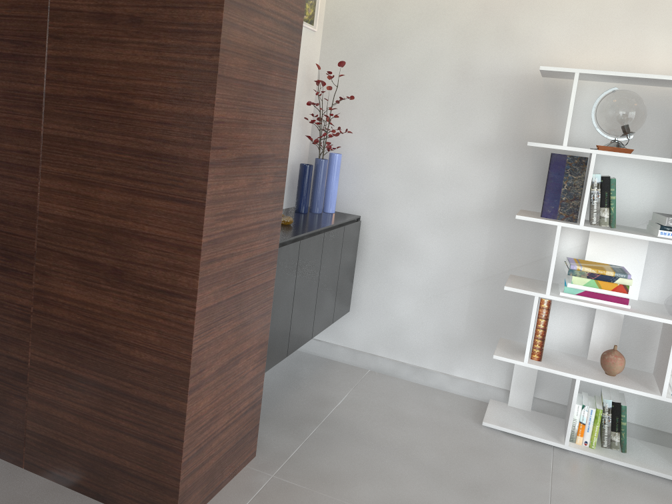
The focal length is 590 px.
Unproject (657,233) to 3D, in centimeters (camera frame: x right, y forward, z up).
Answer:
(147, 270, 8)

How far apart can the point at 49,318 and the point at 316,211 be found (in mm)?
1573

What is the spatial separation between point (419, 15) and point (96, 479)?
2.68m

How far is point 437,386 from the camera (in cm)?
347

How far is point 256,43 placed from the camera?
1926mm

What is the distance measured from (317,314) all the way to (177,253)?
4.16 ft

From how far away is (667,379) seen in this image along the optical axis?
2737 millimetres

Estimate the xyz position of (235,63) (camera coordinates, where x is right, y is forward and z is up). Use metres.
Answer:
(-0.32, 1.84, 0.60)

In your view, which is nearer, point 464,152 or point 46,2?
point 46,2

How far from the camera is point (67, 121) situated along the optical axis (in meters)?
2.00

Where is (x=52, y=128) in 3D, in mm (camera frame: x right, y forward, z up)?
(-993, 2033, 432)

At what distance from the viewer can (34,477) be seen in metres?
2.29

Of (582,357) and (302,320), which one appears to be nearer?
(302,320)

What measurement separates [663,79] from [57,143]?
249 centimetres

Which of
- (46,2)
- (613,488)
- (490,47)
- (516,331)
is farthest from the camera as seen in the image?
(516,331)

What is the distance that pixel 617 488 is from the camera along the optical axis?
2700mm

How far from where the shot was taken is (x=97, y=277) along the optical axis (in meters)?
2.05

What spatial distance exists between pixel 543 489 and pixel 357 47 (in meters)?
2.43

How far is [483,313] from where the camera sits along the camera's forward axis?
3312 millimetres

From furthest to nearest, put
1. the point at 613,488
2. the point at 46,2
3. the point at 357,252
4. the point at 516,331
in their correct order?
the point at 357,252 → the point at 516,331 → the point at 613,488 → the point at 46,2

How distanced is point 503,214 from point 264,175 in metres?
1.55

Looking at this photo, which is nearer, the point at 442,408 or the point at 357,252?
the point at 442,408

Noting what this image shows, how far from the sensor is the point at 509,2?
2.99m
